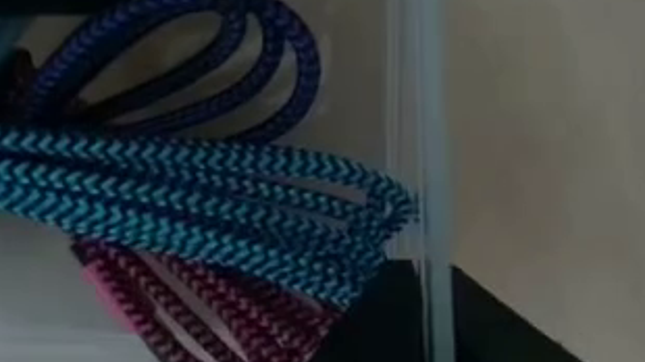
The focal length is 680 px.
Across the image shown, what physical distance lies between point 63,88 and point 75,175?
0.018 metres

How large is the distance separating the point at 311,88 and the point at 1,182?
5.7 centimetres

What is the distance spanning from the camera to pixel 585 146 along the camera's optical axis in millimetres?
131

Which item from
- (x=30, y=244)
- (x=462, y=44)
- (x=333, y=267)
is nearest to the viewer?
(x=333, y=267)

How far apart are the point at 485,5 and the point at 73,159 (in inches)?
3.18

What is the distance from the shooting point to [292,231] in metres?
0.114

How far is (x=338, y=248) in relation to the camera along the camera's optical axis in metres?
0.114

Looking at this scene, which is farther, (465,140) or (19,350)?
(19,350)

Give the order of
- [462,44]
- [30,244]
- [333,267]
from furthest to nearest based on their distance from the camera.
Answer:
[30,244] → [462,44] → [333,267]

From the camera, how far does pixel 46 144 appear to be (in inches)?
4.23

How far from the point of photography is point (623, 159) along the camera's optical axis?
130 mm

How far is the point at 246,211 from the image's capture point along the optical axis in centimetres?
11.3

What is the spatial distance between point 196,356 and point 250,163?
0.046 meters

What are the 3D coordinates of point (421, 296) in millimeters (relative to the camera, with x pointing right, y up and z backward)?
(13, -16, -91)

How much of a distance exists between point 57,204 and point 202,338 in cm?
4.1

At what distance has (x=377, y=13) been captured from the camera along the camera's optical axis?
135 mm

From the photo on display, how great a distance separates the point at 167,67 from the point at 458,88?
0.058m

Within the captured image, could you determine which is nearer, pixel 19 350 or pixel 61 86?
pixel 61 86

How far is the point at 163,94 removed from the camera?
0.433 feet

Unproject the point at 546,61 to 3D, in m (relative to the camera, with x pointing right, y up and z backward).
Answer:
(0.044, 0.024, -0.130)

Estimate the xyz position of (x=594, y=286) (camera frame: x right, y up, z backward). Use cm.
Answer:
(5.6, -2.2, -13.5)

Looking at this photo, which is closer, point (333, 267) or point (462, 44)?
point (333, 267)

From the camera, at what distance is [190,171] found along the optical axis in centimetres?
11.1
